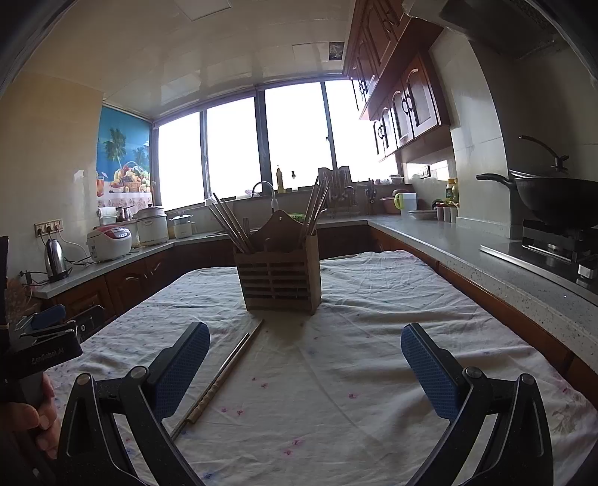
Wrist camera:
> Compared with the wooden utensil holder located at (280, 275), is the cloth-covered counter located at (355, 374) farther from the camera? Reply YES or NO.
NO
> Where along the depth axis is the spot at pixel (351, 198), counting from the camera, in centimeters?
173.3 cm
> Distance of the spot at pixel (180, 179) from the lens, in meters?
2.155 m
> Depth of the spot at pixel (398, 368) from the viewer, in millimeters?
224 mm
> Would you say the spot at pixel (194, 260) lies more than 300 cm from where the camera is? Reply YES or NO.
NO
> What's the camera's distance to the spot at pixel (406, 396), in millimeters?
180 mm
